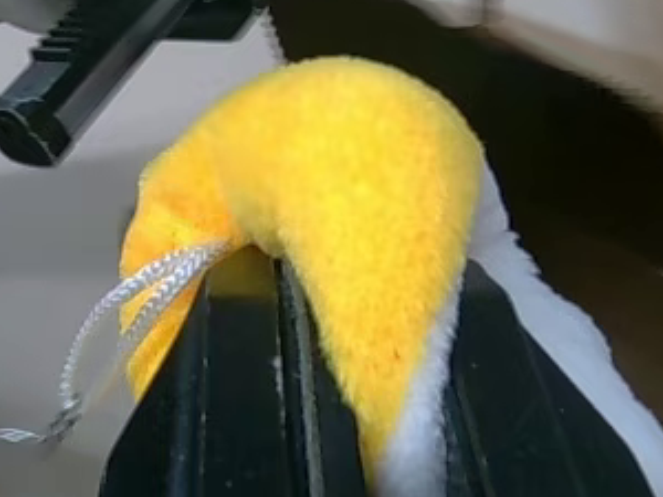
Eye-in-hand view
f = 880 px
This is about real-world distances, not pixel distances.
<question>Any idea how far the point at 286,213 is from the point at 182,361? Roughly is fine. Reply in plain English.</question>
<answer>It's about 2 centimetres.</answer>
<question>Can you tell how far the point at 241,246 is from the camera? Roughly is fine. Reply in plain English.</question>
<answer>The camera is 9 centimetres from the point at 241,246.</answer>
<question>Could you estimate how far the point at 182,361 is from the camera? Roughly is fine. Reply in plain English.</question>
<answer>Looks like 7 centimetres.</answer>
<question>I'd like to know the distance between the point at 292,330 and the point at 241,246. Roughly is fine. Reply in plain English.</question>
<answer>Roughly 2 centimetres.</answer>
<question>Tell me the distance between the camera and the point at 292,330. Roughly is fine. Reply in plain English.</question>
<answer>Looks like 7 centimetres.</answer>
